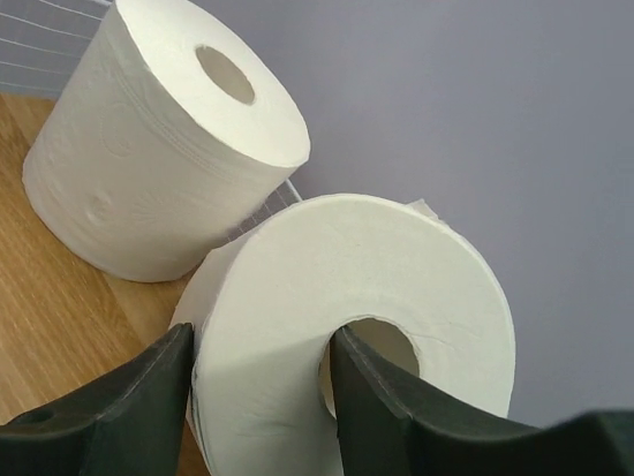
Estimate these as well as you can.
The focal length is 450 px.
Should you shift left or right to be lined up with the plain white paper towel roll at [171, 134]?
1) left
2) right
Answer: 1
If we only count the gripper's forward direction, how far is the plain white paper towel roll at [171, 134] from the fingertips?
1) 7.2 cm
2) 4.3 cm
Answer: 1
